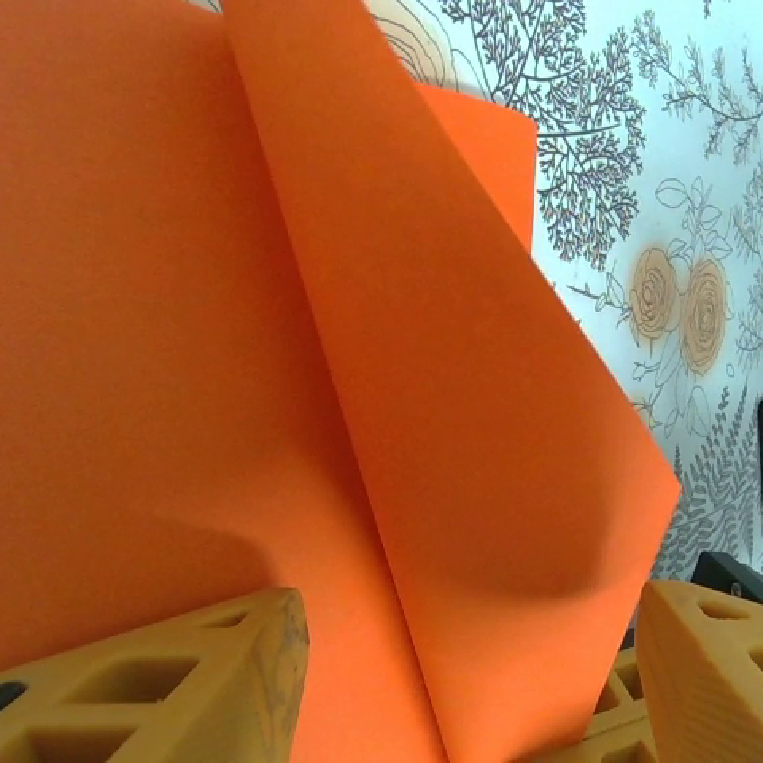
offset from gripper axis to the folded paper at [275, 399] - 3 centimetres to the left, 3 centimetres up
